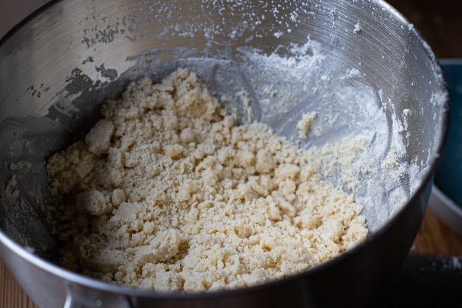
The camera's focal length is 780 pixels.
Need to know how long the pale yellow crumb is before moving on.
Maybe 15.5cm.
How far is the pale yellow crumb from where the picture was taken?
Depth: 36.9cm.
